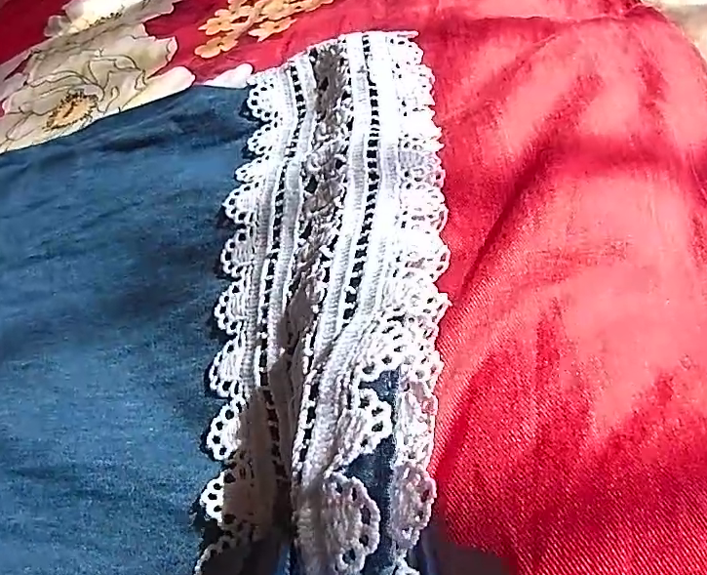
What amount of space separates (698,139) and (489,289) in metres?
0.118

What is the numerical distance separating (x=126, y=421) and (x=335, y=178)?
95 mm

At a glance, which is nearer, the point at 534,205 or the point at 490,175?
the point at 534,205

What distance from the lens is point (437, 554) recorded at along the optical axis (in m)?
0.089

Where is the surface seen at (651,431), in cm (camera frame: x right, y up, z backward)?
(6.3, -2.9, -11.2)

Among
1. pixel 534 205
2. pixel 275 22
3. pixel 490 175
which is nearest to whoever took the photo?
pixel 534 205

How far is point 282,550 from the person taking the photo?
0.095m

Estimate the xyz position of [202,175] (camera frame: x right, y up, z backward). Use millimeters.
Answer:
(-56, 43, -218)

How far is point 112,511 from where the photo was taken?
14.2cm

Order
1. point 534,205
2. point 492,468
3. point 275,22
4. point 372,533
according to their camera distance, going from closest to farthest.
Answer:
point 372,533 → point 492,468 → point 534,205 → point 275,22

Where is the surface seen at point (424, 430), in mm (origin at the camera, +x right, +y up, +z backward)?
(14, -27, -111)

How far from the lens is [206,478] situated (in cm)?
14.0

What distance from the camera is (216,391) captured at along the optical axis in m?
0.157

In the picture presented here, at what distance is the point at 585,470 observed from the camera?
108 millimetres

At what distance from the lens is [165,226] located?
0.695 ft

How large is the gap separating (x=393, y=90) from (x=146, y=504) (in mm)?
151

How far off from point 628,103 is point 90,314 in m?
0.212

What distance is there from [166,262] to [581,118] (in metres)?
0.153

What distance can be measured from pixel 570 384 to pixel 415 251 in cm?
5.1

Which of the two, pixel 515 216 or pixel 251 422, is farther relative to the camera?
pixel 515 216

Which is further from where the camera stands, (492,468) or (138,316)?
(138,316)

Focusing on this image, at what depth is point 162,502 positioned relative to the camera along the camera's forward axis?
14.0cm

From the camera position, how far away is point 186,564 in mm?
127
